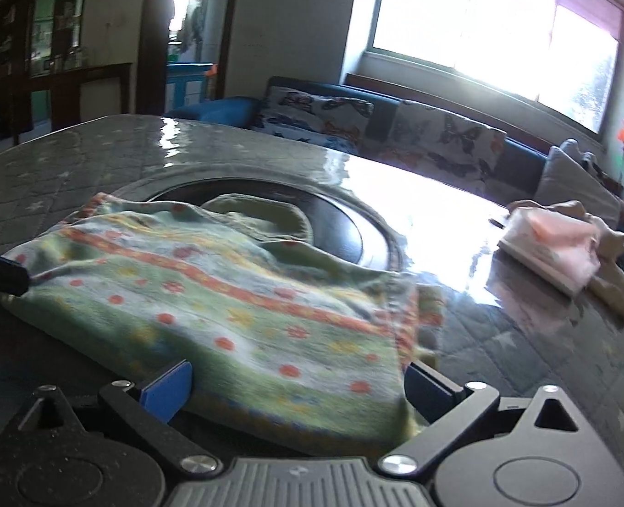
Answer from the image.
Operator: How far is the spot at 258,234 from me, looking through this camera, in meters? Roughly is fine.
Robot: 0.3 metres
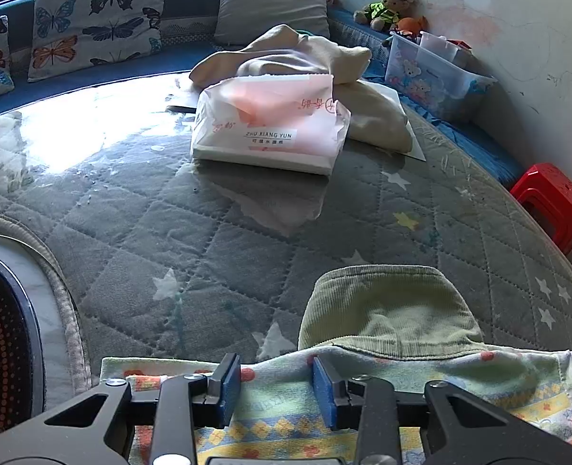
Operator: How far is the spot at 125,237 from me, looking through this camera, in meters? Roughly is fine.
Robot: 0.2 metres
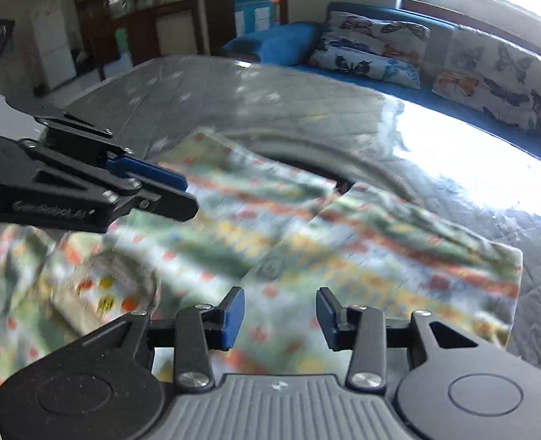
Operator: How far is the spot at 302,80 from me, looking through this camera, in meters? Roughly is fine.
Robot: 0.4 metres
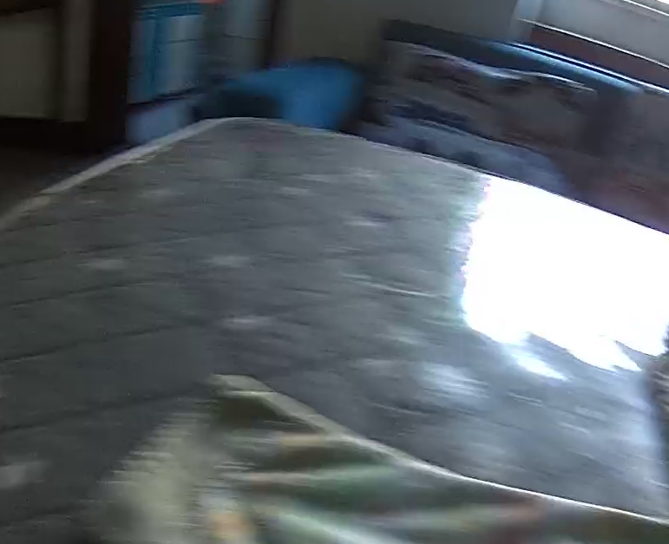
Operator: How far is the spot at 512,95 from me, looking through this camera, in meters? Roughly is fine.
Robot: 1.8 metres
